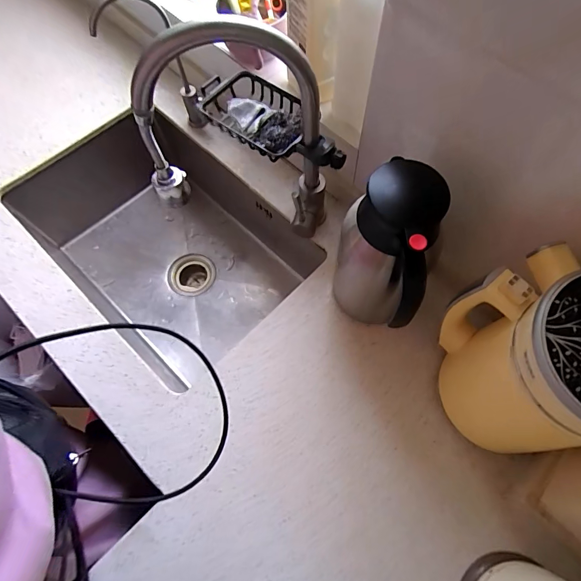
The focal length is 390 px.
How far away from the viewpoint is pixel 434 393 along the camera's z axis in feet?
1.983

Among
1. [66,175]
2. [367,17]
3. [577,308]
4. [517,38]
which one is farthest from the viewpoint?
[66,175]

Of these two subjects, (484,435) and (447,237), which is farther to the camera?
(447,237)

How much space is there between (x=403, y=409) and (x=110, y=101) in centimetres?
86.3

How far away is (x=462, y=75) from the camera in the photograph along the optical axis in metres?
0.479

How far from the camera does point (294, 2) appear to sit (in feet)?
1.788

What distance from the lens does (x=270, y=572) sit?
0.531 meters

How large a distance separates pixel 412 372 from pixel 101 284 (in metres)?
0.724

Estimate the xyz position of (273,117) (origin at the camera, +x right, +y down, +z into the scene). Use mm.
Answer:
(-25, -265, 589)

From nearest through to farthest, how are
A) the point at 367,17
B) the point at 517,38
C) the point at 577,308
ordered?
the point at 577,308 → the point at 517,38 → the point at 367,17

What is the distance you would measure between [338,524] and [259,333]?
29.9 centimetres

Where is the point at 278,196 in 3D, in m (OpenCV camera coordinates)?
(-0.021, -0.181, 0.746)

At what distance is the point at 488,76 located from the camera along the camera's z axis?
0.464m

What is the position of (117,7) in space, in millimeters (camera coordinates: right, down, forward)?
(-389, -642, 898)

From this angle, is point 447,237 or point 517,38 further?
point 447,237

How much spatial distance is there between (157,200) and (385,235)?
75.7cm

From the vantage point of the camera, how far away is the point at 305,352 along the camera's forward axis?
636 millimetres

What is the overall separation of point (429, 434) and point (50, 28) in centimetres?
117.2

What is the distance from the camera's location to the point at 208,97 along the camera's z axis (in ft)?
2.069

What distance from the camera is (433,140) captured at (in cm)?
58.7

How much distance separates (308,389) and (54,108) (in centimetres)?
79.2

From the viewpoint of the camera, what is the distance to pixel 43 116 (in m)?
0.847

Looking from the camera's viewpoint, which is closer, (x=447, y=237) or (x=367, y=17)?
(x=367, y=17)
